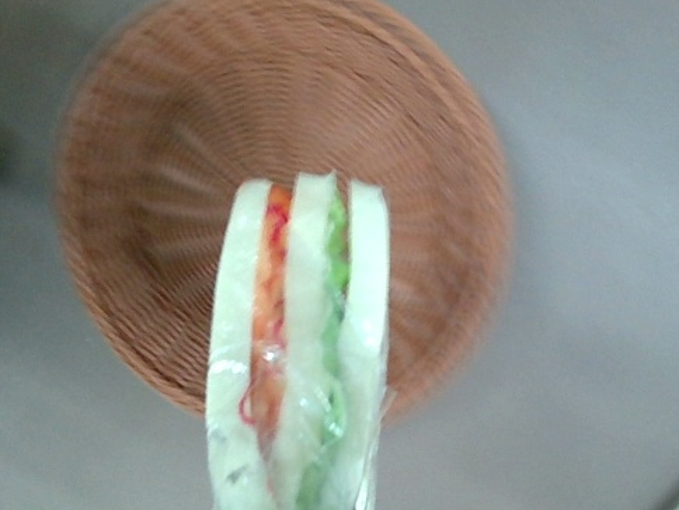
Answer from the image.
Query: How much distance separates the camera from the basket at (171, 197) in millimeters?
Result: 397 millimetres
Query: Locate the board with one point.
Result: not in the image
